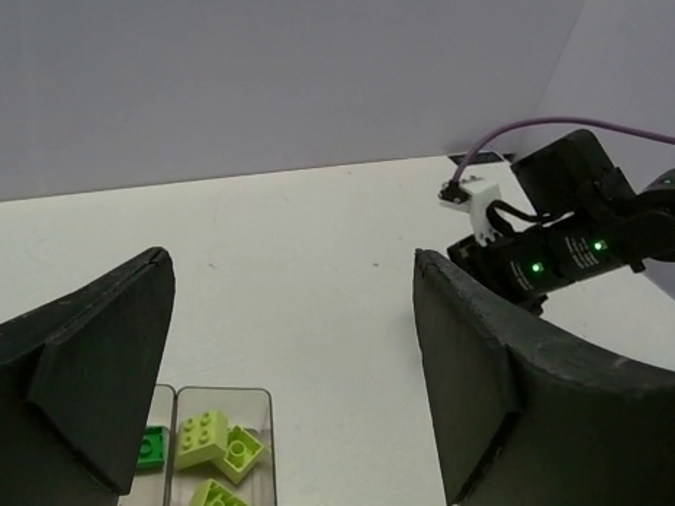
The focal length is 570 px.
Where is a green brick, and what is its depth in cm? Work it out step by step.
Location: (201, 442)
Edges: (174, 445), (226, 431)
Size in the image = sqrt((226 - 174)^2 + (445 - 431)^2) = 54 px
Actual size ≈ 4.4 cm
Depth = focal length * actual size / size in the image = 570 * 4.4 / 54 = 46.4 cm
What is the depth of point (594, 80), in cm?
91.5
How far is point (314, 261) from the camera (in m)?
0.710
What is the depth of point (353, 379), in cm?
57.9
